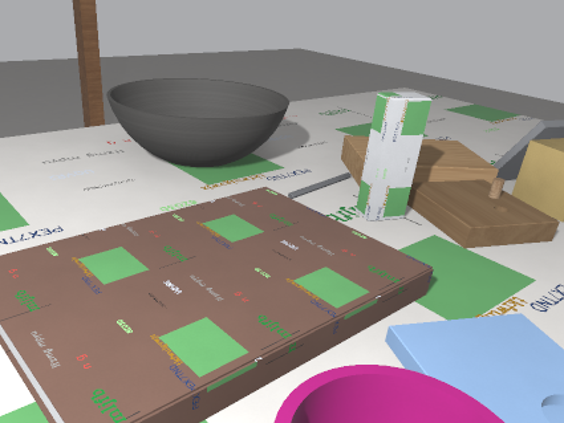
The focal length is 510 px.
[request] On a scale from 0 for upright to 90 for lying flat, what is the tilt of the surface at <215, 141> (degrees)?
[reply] approximately 29°
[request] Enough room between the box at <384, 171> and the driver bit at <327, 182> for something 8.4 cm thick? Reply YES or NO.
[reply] NO
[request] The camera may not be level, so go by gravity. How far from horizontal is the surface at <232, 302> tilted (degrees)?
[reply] approximately 0°
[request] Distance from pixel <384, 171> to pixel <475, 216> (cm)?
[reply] approximately 6.8 cm
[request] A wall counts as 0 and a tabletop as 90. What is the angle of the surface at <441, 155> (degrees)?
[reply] approximately 90°
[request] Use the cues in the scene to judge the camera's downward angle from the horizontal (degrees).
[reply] approximately 24°
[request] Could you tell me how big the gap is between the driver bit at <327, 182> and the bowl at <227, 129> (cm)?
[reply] approximately 5.6 cm
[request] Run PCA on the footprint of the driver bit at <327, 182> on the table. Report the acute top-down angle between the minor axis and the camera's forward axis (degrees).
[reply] approximately 49°
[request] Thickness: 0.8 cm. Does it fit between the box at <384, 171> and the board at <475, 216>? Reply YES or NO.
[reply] YES
